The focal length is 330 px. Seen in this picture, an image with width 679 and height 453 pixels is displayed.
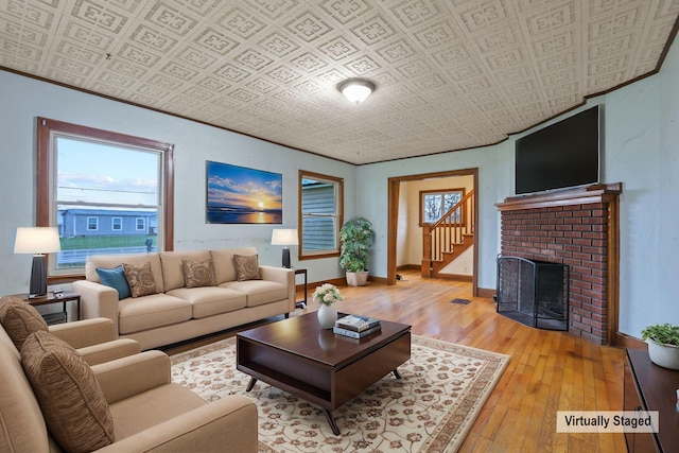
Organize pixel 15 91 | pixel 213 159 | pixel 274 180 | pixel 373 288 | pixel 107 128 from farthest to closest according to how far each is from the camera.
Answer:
pixel 373 288
pixel 274 180
pixel 213 159
pixel 107 128
pixel 15 91

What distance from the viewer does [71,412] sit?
96cm

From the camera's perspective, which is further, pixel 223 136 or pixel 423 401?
pixel 223 136

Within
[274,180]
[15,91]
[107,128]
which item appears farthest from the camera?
[274,180]

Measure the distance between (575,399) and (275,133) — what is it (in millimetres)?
4511

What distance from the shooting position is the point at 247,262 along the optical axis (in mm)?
4250

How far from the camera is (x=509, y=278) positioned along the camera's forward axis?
4.79 meters

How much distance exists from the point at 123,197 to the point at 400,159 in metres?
4.76

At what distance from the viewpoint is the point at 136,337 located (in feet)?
9.39

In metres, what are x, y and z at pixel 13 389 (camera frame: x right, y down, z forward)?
(-0.80, 0.40, 0.81)

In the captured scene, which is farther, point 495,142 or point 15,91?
point 495,142

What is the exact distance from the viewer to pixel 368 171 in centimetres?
714

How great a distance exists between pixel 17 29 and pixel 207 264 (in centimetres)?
252

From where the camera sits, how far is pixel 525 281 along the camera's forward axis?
440 cm

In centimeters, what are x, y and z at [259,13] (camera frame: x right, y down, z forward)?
(-54, -143, 222)

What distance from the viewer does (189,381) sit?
253 centimetres

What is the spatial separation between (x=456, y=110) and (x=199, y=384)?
3.83m

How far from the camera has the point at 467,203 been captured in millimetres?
7957

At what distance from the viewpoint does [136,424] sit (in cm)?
129

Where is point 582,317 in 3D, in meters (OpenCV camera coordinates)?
(2.65, 0.99, 3.61)

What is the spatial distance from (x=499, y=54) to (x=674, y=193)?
177cm

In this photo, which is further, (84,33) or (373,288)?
(373,288)

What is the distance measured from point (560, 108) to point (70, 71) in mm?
5153
